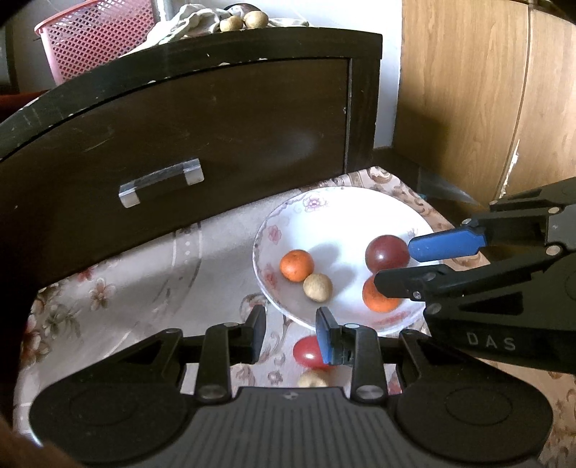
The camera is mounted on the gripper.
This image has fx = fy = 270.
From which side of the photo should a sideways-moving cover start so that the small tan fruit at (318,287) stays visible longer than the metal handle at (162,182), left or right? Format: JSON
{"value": "left"}
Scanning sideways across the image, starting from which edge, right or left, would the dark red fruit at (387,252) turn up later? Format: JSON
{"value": "left"}
